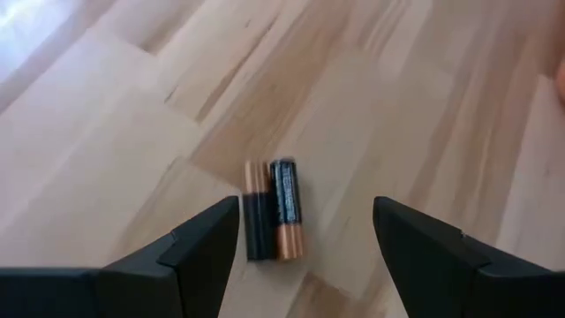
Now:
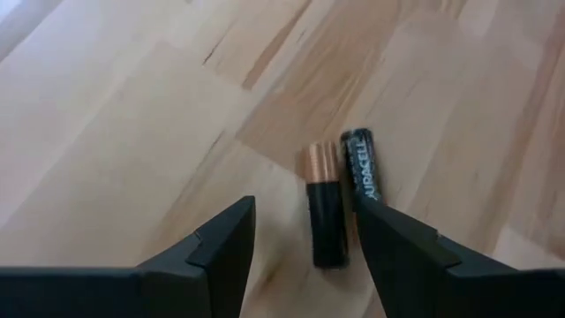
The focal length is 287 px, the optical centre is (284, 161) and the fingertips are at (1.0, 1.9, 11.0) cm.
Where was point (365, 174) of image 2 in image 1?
[288, 197]
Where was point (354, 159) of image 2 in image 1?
[279, 183]
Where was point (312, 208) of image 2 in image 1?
[245, 215]
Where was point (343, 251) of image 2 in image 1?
[277, 250]
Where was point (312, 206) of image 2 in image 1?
[245, 213]
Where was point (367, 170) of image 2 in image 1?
[289, 194]
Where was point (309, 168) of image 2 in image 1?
[244, 182]
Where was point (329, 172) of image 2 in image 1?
[260, 187]
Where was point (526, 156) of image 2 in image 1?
[439, 170]
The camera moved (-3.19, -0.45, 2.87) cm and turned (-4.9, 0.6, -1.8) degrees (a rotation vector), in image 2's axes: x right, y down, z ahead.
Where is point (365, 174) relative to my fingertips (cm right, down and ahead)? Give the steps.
Match in image 1: (288, 197)
Lens distortion: small
Corrected for the turn = (288, 197) rotated by (4.9, -0.6, 1.8) degrees = (284, 172)
Parallax in x = 284 - 365 = -81 px
Pixels from centre = 284 - 284 = 0 px
Depth = (focal length * move right - pixels from centre * move ahead) / parallax = (287 * (-3.19) - 0 * 2.87) / (-81) = (-915.53 - 0) / (-81) = -915.53 / (-81) = 11.3 cm
Right of the camera = (x - centre x) * depth / focal length = (365 - 284) * 11.3 / 287 = 3.2 cm
Down from the camera = (y - centre y) * depth / focal length = (174 - 161) * 11.3 / 287 = 0.5 cm
Offset = (right, down, depth) - fingertips = (3.2, 0.5, 11.3) - (1.0, 1.9, 11.0) = (2.2, -1.4, 0.3) cm
Is that point where the fingertips would close? maybe
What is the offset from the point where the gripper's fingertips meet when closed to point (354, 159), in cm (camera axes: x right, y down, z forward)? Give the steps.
Match in image 1: (279, 183)
Lens distortion: small
Corrected for the turn = (279, 183) rotated by (4.9, -0.6, 1.8) degrees = (276, 158)
Parallax in x = 276 - 354 = -78 px
Pixels from centre = 276 - 284 = -8 px
Depth = (focal length * move right - pixels from centre * move ahead) / parallax = (287 * (-3.19) - (-8) * 2.87) / (-78) = (-915.53 - (-22.96)) / (-78) = -892.57 / (-78) = 11.4 cm
Right of the camera = (x - centre x) * depth / focal length = (354 - 284) * 11.4 / 287 = 2.8 cm
Down from the camera = (y - centre y) * depth / focal length = (159 - 161) * 11.4 / 287 = -0.1 cm
Offset = (right, down, depth) - fingertips = (2.8, -0.1, 11.4) - (1.0, 1.9, 11.0) = (1.8, -2.0, 0.4) cm
Is that point where the fingertips would close? maybe
